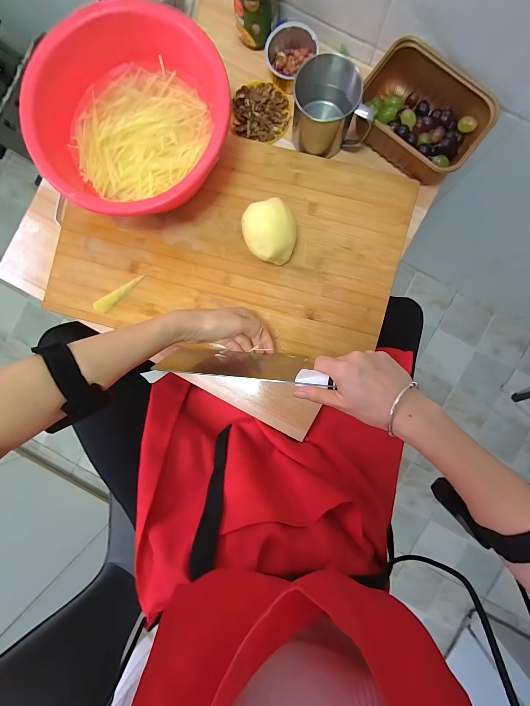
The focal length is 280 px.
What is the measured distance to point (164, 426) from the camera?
43.6 centimetres

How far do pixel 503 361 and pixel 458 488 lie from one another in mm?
903

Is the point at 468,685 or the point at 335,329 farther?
the point at 468,685

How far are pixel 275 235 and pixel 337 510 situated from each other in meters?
0.37

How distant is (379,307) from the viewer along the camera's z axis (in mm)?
435

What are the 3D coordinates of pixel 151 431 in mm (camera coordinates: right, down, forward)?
(-174, 121, 423)

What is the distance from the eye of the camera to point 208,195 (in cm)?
43.3

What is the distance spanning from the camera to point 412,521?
97.0 centimetres

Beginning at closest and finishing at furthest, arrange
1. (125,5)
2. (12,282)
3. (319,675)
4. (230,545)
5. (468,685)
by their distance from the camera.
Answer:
(319,675) < (230,545) < (125,5) < (12,282) < (468,685)

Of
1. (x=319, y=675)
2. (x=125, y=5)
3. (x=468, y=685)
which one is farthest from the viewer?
(x=468, y=685)

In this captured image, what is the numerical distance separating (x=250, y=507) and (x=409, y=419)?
0.737 ft

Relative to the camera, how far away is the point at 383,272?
1.432 feet

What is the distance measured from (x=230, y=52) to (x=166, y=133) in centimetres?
21.1

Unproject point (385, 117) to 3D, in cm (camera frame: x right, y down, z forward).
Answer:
(18.6, -36.5, 42.7)

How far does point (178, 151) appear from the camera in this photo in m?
0.41

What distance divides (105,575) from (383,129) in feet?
2.87

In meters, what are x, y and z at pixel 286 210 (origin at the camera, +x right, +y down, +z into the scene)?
(0.029, -0.192, 0.371)

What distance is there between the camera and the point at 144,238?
437mm

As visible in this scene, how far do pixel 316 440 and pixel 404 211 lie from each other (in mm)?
386

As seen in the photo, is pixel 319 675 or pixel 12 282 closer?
pixel 319 675

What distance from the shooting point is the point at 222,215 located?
0.44m

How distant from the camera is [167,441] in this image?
1.401 ft

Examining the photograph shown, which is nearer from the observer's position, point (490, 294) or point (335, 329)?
point (335, 329)
